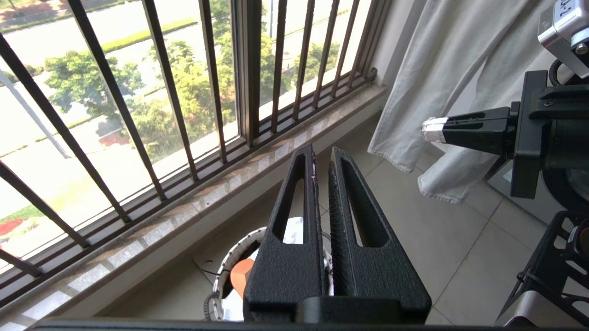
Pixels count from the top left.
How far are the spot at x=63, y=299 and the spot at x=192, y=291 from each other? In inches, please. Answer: 17.5
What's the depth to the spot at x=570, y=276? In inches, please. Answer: 19.7
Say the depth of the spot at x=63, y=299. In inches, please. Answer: 35.5
